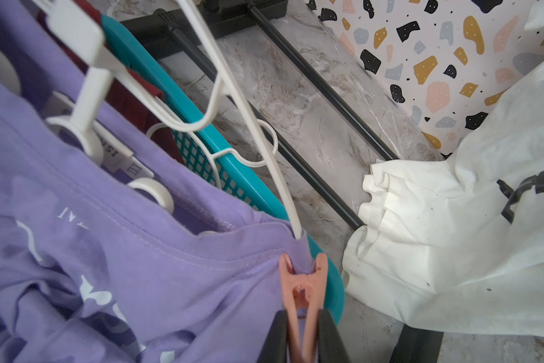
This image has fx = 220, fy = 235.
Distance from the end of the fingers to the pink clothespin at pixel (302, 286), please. Roughly 0.6 in
